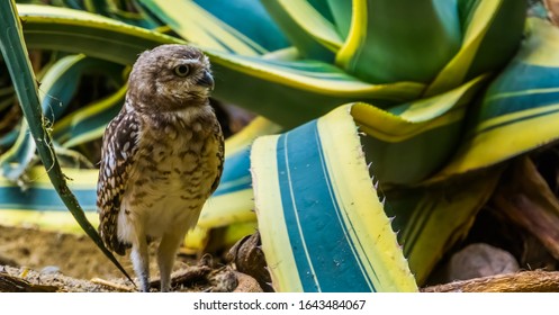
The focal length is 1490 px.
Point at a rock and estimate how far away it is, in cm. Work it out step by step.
Location: (480, 262)
Edges: (448, 267), (515, 259)
Span in pixels = √((515 − 448)² + (267 − 259)²) = 67 px
Physical span ≈ 6.5 cm
Distance from the camera = focal length × physical span ÷ span in pixels = 1490 × 6.5 ÷ 67 = 144.6 cm
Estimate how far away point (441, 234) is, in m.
1.426
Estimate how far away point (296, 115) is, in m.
1.424
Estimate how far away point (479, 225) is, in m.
1.488
